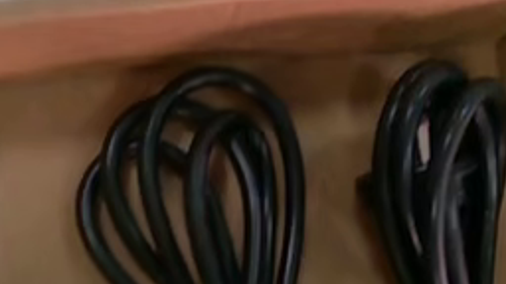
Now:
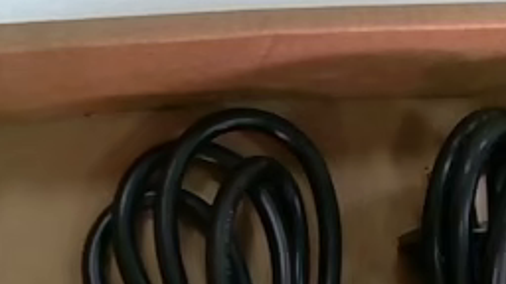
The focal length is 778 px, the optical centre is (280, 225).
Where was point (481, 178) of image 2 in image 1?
[423, 122]
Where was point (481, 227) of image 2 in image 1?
[423, 166]
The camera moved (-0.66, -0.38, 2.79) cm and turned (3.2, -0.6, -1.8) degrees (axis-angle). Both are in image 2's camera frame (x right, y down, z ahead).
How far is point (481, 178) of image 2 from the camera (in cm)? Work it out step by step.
Same point in image 1: (423, 122)
Lens distortion: small
With the camera's turn undone = (423, 122) rotated by (-3.2, 0.6, 1.8) degrees = (433, 170)
Parallax in x = 433 − 481 = -48 px
Pixels from centre = 433 − 280 = 153 px
Depth = (focal length × move right − pixels from centre × move ahead) ÷ parallax = (778 × (-0.66) − 153 × 2.79) ÷ (-48) = (-513.48 − 426.87) ÷ (-48) = -940.35 ÷ (-48) = 19.6 cm
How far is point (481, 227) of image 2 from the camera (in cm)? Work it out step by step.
Same point in image 1: (423, 166)
Lens distortion: small
With the camera's turn undone = (423, 166) rotated by (-3.2, 0.6, 1.8) degrees = (432, 214)
Parallax in x = 432 − 481 = -49 px
Pixels from centre = 432 − 280 = 152 px
Depth = (focal length × move right − pixels from centre × move ahead) ÷ parallax = (778 × (-0.66) − 152 × 2.79) ÷ (-49) = (-513.48 − 424.08) ÷ (-49) = -937.56 ÷ (-49) = 19.1 cm
